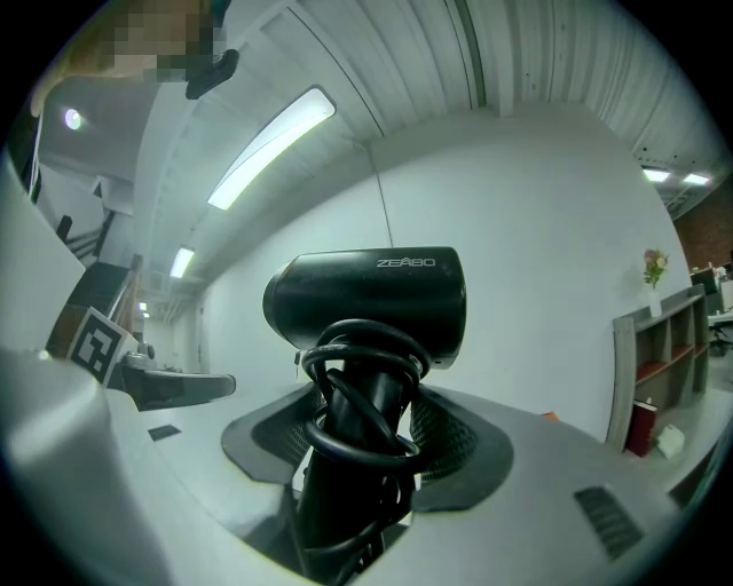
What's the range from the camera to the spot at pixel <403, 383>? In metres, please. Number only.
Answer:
0.087
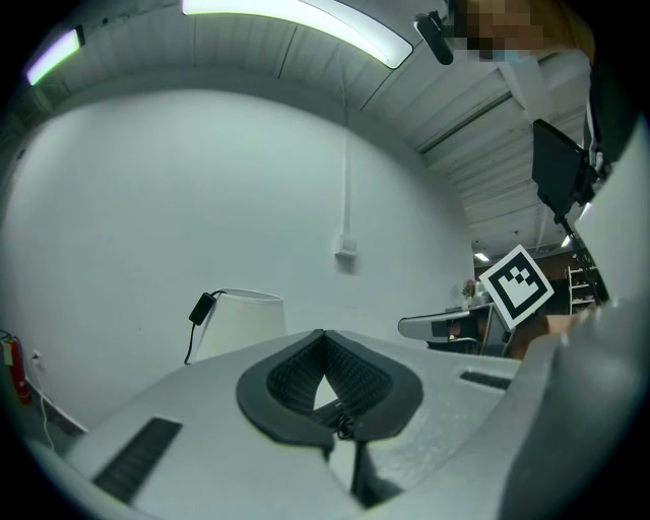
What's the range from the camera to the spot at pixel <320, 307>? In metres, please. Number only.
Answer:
0.588
